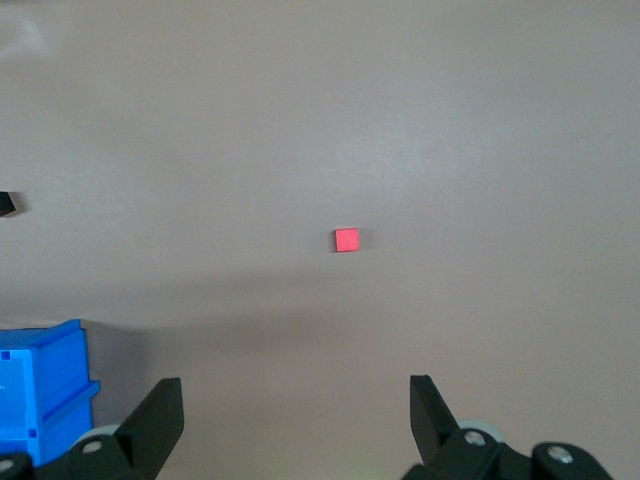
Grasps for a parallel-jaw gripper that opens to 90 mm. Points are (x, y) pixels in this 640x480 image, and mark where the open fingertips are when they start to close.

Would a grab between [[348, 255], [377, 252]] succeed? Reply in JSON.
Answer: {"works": false, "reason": "slips"}

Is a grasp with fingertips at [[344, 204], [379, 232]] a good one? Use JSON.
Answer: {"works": false, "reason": "misses"}

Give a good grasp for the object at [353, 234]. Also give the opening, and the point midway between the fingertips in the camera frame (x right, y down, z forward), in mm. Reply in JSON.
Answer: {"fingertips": [[330, 239], [363, 238]], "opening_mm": 56, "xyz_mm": [41, -4, 656]}

